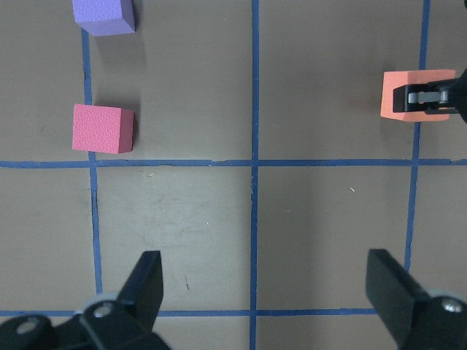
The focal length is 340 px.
- fingertips to the purple block seen at (103, 17) along approach axis: 0.296 m
- the purple block seen at (103, 17) up/down from approach axis (gripper frame): 0.173 m up
- the pinkish-red block seen at (103, 129) alignment move from the gripper's centerline: 0.194 m left; 0.037 m up
- L/R of the purple block seen at (103, 17) w.r.t. gripper: Left
